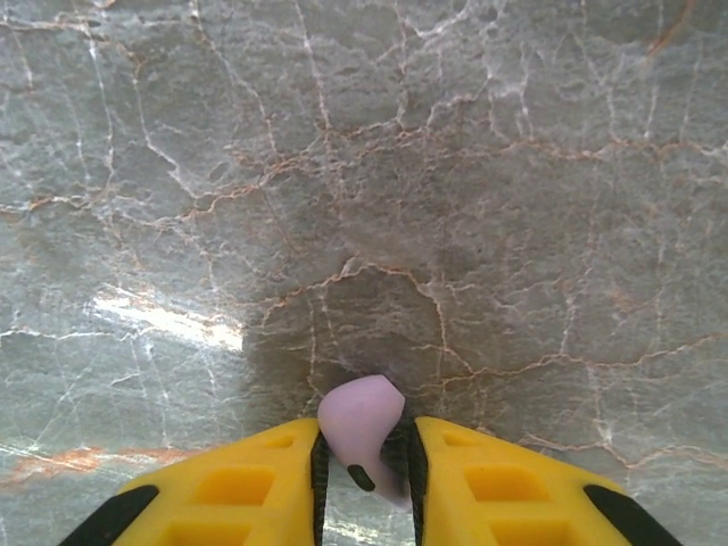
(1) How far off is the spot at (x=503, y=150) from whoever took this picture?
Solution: Approximately 76 mm.
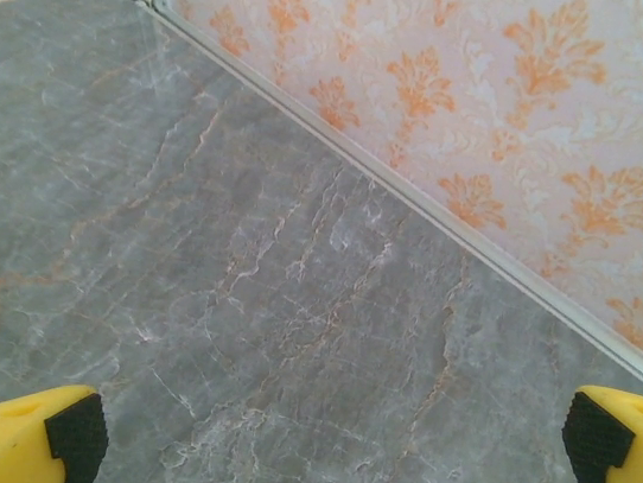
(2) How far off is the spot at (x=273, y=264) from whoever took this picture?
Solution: Approximately 259 mm.
